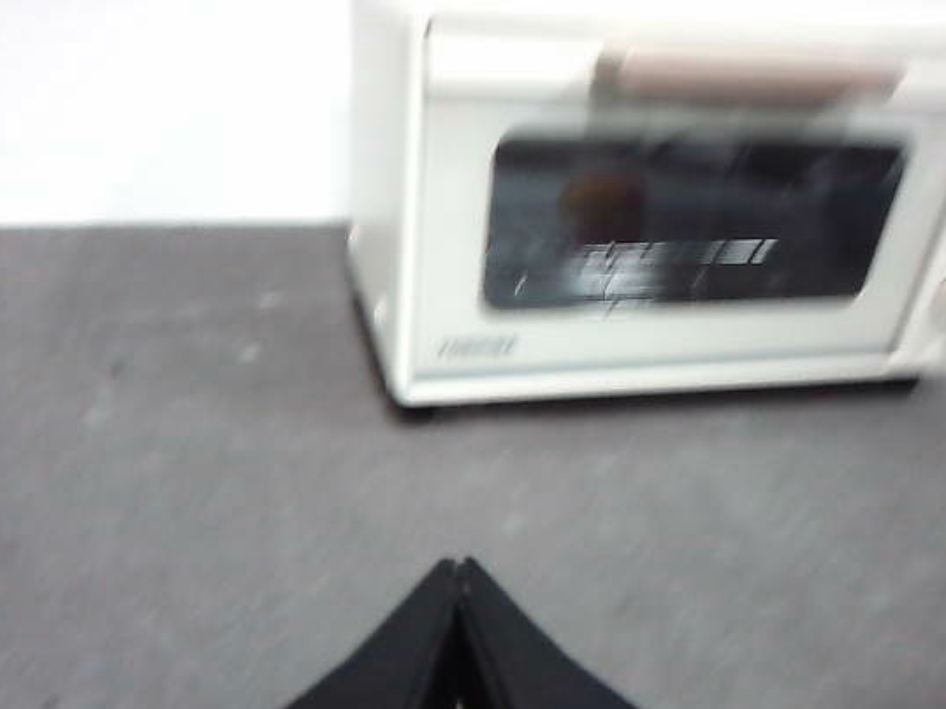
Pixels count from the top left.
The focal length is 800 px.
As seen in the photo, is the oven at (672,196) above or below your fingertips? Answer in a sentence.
In the photo, the oven at (672,196) is above the fingertips.
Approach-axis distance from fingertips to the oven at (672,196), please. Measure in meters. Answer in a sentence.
The approach-axis offset between the TCP and the oven at (672,196) is 0.297 m.
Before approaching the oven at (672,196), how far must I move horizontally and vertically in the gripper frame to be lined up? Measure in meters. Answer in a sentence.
The sideways and vertical offset from the gripper's axis to the oven at (672,196) is 0.104 m to the right and 0.038 m up.
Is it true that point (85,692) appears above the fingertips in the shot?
No.
